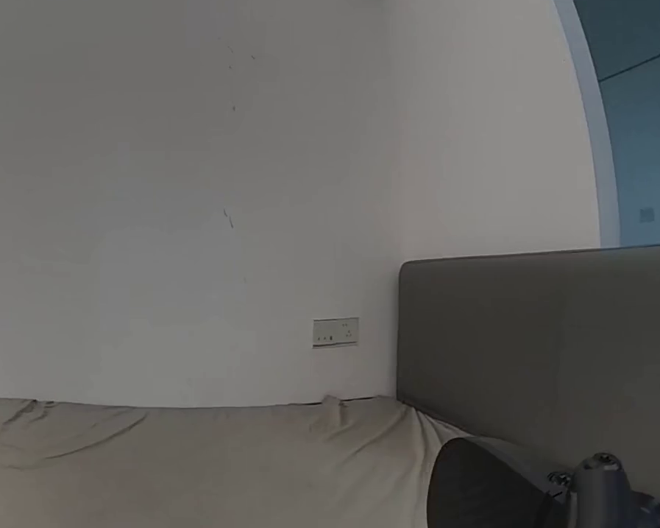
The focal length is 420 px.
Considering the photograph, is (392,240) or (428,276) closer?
(428,276)

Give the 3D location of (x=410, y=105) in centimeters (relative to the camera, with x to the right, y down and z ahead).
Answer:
(33.2, -59.0, 154.1)

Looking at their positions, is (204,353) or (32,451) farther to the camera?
(204,353)

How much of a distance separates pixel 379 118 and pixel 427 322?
77.1 cm

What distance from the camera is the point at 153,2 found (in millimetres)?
1247

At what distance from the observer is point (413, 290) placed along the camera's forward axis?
1.464m

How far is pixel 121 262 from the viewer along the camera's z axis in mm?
1206

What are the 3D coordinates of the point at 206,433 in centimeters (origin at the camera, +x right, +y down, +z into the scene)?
(-32.5, 48.6, 109.1)

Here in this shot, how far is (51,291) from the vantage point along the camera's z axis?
111.3cm

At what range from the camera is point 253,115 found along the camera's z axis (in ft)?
4.533

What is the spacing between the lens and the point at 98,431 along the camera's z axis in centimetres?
97.7

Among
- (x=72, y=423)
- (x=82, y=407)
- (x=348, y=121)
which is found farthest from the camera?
(x=348, y=121)

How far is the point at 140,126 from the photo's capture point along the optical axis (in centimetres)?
123.1

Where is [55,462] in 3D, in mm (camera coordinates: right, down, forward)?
(-596, 482, 753)

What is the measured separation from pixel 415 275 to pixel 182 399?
0.886m

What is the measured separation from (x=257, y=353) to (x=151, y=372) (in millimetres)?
360

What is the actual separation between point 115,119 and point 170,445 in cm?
104.2

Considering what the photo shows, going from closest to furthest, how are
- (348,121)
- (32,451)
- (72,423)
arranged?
(32,451), (72,423), (348,121)

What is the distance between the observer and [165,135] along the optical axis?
4.150 ft

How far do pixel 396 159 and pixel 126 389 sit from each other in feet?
4.189

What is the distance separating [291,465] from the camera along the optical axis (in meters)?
0.942

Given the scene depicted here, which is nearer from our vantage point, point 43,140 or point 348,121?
point 43,140

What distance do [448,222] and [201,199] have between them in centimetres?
82.0
